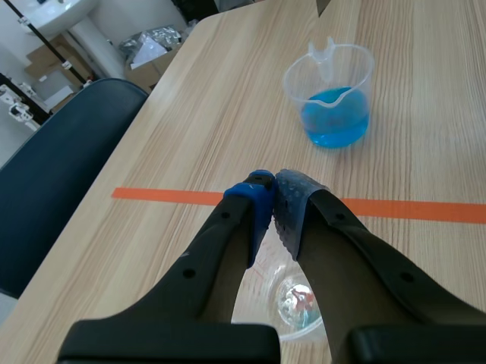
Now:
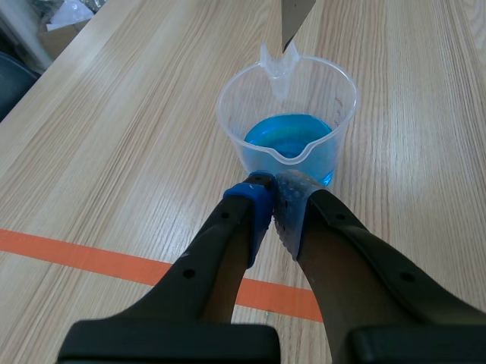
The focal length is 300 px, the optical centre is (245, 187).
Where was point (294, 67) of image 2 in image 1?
[332, 53]
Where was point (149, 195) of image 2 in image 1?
[237, 156]
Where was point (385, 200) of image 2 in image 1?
[408, 138]
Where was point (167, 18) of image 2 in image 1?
[236, 39]
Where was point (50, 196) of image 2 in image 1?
[170, 166]
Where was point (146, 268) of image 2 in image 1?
hidden
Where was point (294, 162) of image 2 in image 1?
[332, 105]
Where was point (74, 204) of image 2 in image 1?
[187, 168]
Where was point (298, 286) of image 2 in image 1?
[345, 197]
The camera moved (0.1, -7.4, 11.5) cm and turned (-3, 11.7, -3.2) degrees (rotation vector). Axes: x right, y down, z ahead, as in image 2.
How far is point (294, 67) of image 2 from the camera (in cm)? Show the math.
In image 1: (332, 53)
Lens distortion: small
Without the rotation = (332, 53) rotated by (3, -11.7, 3.2) degrees = (277, 43)
Shift in y = 43 - 67 = -24 px
Pixels from centre = 43 - 187 = -144 px
Depth = (focal length * move down - pixels from centre * move ahead) / shift = (300 * (-7.4) - (-144) * 11.5) / (-24) = (-2220 - (-1656)) / (-24) = -564 / (-24) = 23.5 cm
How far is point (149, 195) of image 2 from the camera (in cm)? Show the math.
In image 1: (237, 156)
Lens distortion: small
Without the rotation = (237, 156) rotated by (3, -11.7, 3.2) degrees = (177, 137)
Shift in y = 137 - 195 = -58 px
Pixels from centre = 137 - 187 = -50 px
Depth = (focal length * move down - pixels from centre * move ahead) / shift = (300 * (-7.4) - (-50) * 11.5) / (-58) = (-2220 - (-575)) / (-58) = -1645 / (-58) = 28.4 cm
